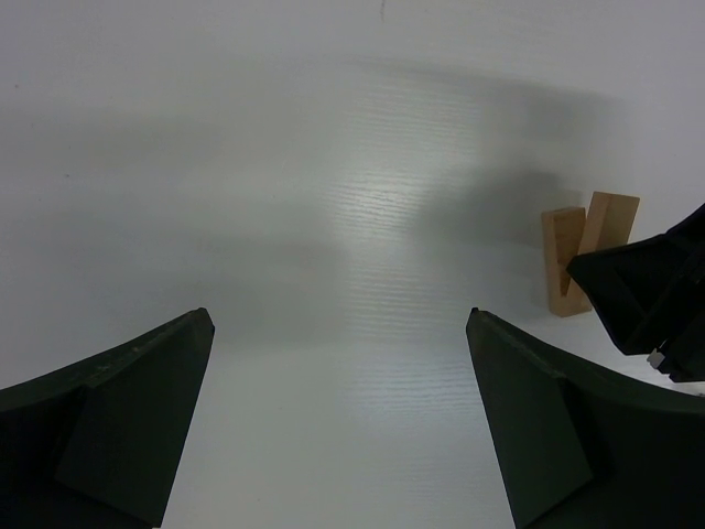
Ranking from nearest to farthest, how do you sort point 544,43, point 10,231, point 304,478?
point 10,231
point 544,43
point 304,478

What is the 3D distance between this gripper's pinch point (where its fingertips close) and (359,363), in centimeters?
15.5

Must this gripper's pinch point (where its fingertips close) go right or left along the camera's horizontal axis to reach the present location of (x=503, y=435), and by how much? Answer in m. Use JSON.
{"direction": "right", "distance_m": 0.046}

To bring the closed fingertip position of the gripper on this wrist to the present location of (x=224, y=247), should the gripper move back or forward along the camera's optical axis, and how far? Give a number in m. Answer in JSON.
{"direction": "forward", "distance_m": 0.120}

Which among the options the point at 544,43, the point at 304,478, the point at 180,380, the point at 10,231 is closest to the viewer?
the point at 180,380

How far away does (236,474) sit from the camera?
0.295m

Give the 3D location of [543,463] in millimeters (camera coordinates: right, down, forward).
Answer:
(39, 41, 89)

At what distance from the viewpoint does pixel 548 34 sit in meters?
0.281

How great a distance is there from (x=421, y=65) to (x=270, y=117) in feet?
0.330

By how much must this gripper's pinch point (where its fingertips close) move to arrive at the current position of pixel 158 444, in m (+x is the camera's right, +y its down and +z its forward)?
(-0.044, 0.028, -0.039)

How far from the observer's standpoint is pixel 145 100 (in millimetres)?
248

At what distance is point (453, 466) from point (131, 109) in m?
0.324

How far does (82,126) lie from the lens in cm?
24.5

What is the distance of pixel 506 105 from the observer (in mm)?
285

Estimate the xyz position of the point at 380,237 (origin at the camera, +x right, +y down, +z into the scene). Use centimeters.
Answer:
(1.6, -1.8, 28.5)

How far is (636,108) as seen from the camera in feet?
0.986

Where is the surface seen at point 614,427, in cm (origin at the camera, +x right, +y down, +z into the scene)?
(3.9, 2.4, 6.4)

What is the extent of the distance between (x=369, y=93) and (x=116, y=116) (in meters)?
0.150

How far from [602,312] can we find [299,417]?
20.4 centimetres

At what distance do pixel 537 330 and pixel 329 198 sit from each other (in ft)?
0.587

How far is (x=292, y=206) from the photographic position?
0.272m

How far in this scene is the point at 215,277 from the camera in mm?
271

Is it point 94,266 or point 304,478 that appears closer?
point 94,266

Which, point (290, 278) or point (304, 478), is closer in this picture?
point (290, 278)

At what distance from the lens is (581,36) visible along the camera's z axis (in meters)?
0.285

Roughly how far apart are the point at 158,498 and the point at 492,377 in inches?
3.71

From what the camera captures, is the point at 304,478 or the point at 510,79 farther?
the point at 304,478
